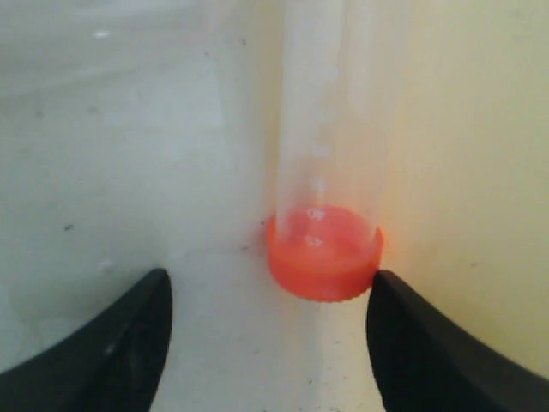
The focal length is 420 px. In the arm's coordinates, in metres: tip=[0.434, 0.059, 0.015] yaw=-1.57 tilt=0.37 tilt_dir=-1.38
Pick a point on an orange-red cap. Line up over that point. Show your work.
Orange-red cap: pixel (330, 270)
Spot straight below the gripper: (256, 282)
Gap right in the image ~ 0.014 m
Gap up in the image ~ 0.011 m
Image right, in the arm's axes = (cos(yaw), sin(yaw)) = (cos(-1.57), sin(-1.57)) = (0.001, -1.000)
Image up, in the arm's axes = (-sin(yaw), cos(yaw)) = (1.000, 0.001)
Move = gap right * image right + gap up * image up = 0.014 * (0.001, -1.000) + 0.011 * (1.000, 0.001) = (0.011, -0.014) m
Target = tip + move = (0.434, 0.059) + (0.011, -0.014) = (0.445, 0.045) m
Length of the move = sqrt(0.011**2 + (-0.014)**2) = 0.018 m
Lined up to begin with (within 0.02 m)? 0.018 < 0.02, so yes
